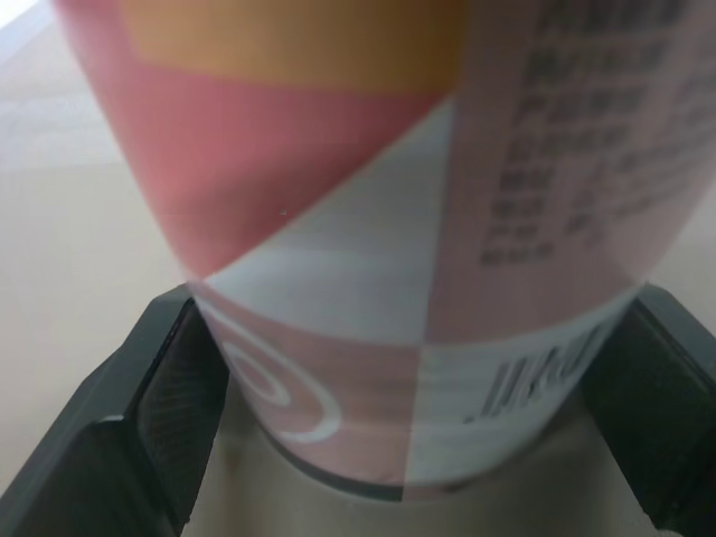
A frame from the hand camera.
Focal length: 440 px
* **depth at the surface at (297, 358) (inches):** 2
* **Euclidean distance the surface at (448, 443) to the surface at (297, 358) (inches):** 1
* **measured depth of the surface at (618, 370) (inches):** 3
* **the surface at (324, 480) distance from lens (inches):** 3
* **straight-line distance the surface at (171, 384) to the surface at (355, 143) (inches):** 2
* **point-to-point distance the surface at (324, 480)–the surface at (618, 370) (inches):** 2
